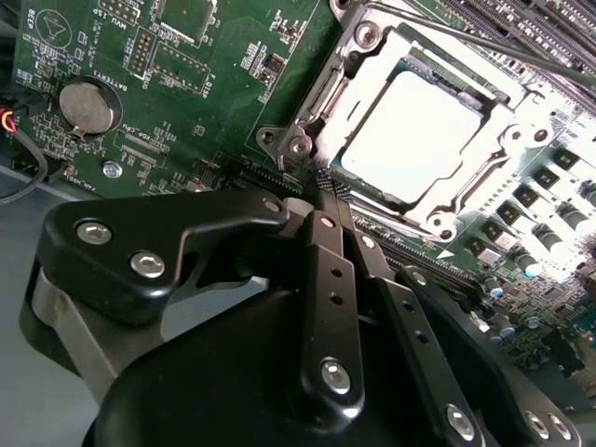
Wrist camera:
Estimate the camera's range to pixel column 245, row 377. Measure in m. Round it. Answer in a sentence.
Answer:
Pixel column 245, row 377 sits about 0.06 meters away.
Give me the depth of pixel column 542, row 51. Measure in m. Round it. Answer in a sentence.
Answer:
It's 0.13 meters away.
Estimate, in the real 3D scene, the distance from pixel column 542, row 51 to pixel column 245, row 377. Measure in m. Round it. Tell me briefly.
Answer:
Just about 0.14 meters.
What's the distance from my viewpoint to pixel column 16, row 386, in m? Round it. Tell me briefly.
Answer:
Around 0.24 meters.
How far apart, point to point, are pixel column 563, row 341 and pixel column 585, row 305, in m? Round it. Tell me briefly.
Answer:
Approximately 0.02 meters.
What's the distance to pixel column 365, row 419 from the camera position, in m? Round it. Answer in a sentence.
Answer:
The camera is 0.07 meters from pixel column 365, row 419.
